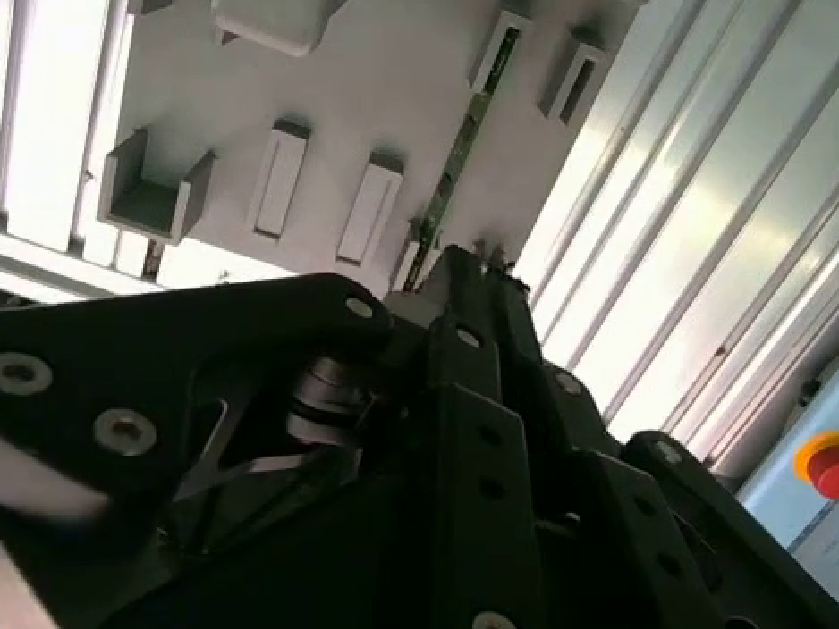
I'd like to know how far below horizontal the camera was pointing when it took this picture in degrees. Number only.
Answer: 61
